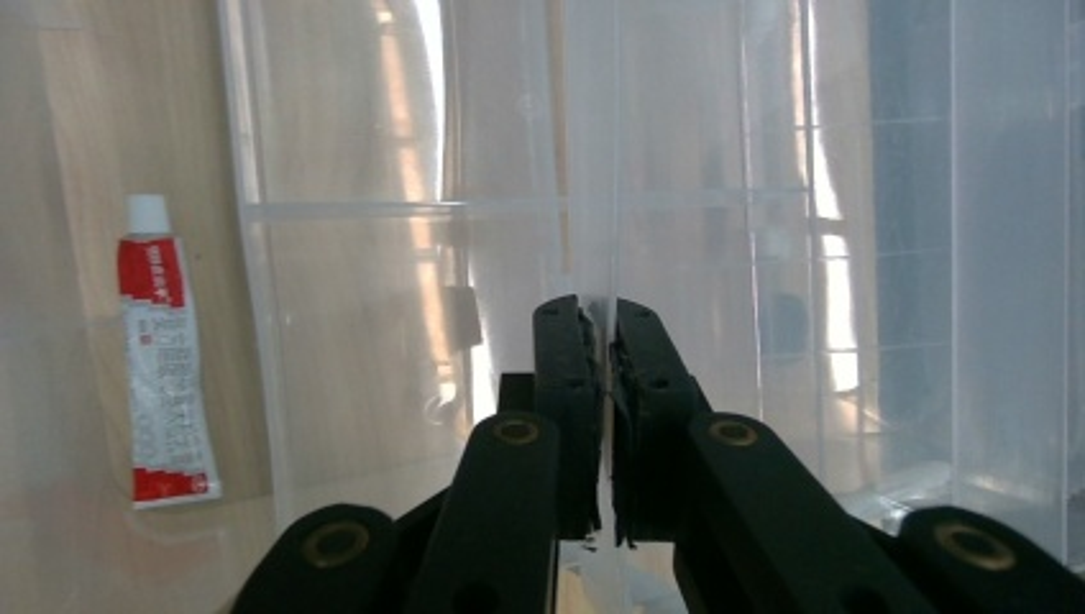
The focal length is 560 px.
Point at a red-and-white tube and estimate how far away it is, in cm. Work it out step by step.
Pixel: (159, 372)
Edges: (139, 194), (177, 501)
Size in pixels = √((177 - 139)² + (501 - 194)²) = 309 px
Real size ≈ 13.4 cm
Distance = focal length × real size / size in pixels = 560 × 13.4 / 309 = 24.3 cm
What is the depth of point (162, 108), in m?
0.240
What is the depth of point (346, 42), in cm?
26.2
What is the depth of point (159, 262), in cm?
23.3
